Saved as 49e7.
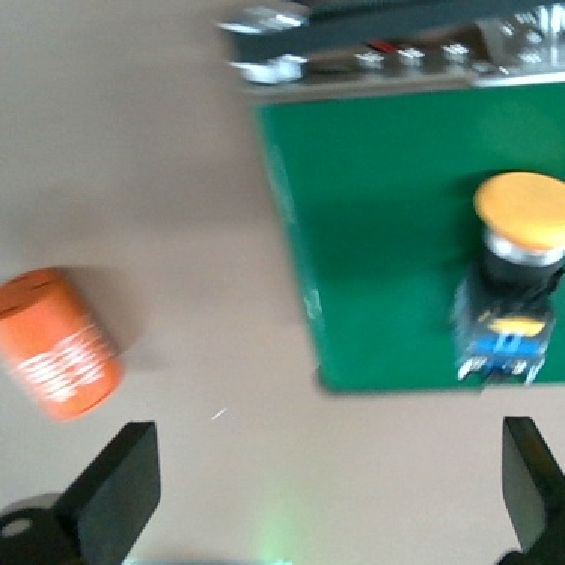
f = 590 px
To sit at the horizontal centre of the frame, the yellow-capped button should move left.
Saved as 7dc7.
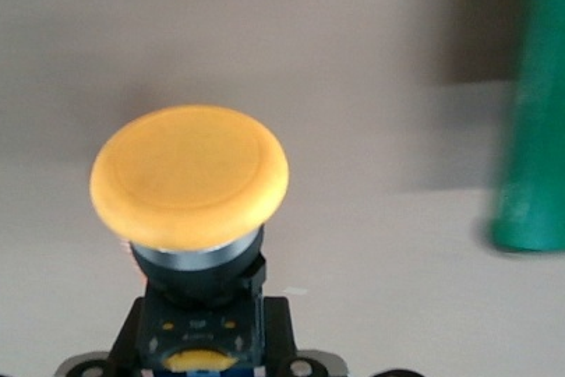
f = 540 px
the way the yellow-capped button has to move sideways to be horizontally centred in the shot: right.
